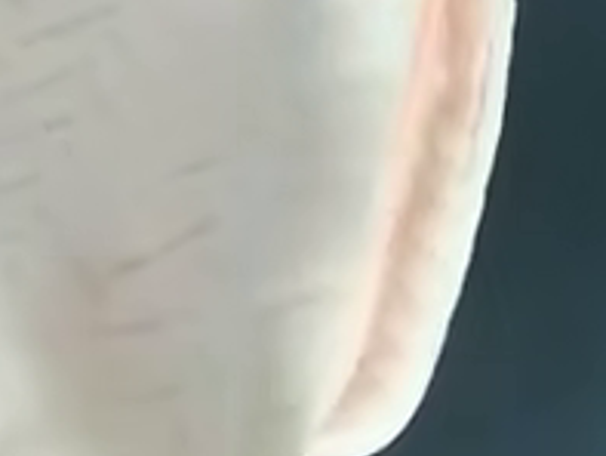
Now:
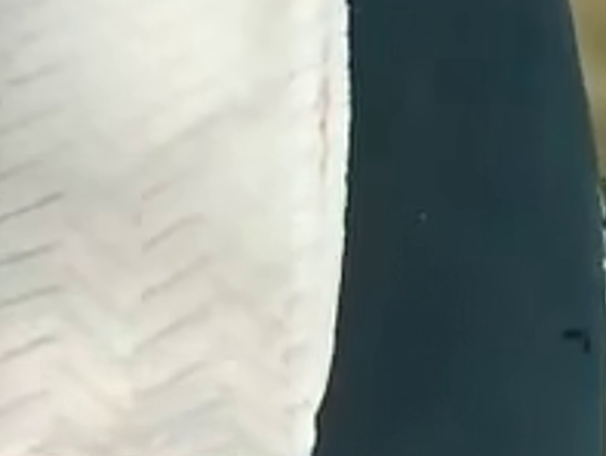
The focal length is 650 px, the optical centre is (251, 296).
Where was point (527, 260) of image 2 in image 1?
out of view
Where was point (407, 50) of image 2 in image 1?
[555, 44]
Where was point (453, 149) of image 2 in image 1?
[585, 161]
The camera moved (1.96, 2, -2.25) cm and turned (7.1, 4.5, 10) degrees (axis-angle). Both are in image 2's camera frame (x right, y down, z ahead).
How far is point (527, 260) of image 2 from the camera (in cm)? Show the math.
Match in image 1: out of view, so can't triangulate
Depth: about 29.1 cm
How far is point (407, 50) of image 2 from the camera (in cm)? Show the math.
Match in image 1: (555, 44)
Lens distortion: too large to triangulate
Depth: about 28.8 cm
